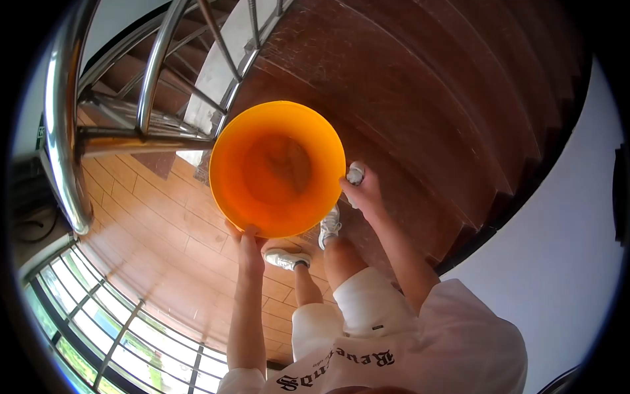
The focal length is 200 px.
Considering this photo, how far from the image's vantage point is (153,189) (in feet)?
3.53

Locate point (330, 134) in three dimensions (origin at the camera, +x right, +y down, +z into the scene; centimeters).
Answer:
(3.5, -14.1, 44.5)

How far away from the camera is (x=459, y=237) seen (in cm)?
118.7

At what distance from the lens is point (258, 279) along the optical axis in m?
0.39

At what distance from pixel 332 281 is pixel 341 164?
0.34m

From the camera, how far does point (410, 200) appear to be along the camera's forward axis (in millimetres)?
1027

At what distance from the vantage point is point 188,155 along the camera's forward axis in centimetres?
92.3

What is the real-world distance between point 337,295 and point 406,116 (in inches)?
29.46

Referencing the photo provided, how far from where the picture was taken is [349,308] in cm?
51.1

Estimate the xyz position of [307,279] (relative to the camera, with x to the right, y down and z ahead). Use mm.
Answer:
(-42, 445, 1033)

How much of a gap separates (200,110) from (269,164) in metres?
0.45

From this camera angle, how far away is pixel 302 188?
82.2 centimetres

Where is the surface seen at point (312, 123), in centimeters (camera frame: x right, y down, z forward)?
(-0.6, -16.8, 44.4)

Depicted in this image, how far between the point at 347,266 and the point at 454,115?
839mm

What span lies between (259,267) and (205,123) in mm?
738

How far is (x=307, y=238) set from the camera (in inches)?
45.59

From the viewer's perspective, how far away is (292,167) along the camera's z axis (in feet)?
2.54
